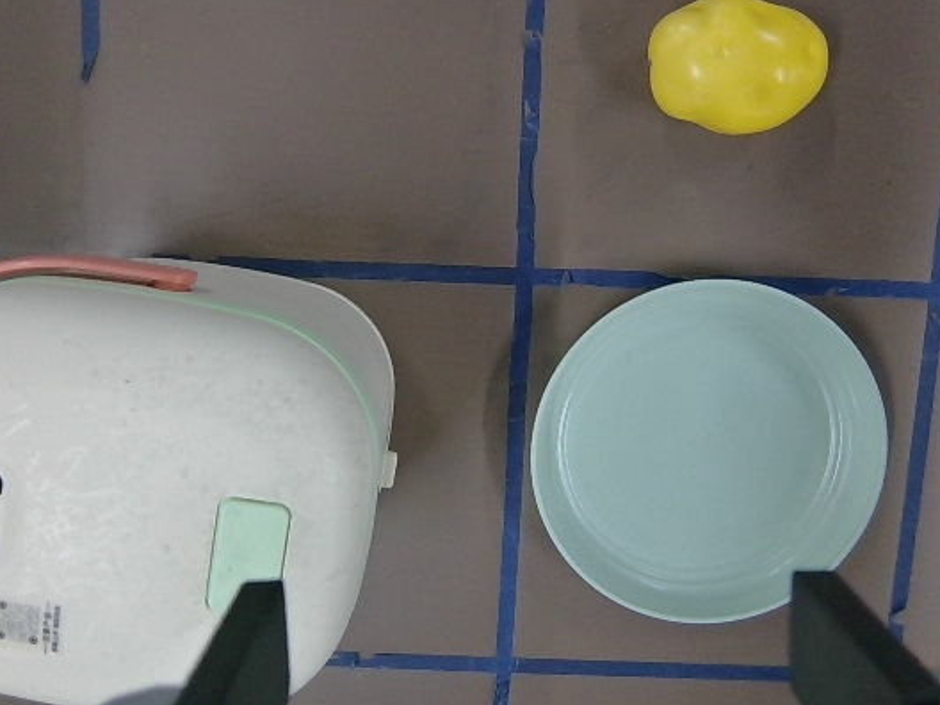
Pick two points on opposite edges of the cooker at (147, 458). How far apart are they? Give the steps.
True size ≈ 16.1 cm
Opposite edges: (147, 260), (147, 686)
Size in pixels = 686 - 260 = 426 px
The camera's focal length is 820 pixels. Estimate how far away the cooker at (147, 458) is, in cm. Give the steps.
Depth = focal length · true size / size in pixels = 820 · 16.1 / 426 = 31.0 cm
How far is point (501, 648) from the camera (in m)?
0.503
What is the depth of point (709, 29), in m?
0.409
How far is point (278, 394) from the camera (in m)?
0.296
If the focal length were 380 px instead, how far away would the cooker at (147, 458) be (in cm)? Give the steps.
Depth = focal length · true size / size in pixels = 380 · 16.1 / 426 = 14.4 cm
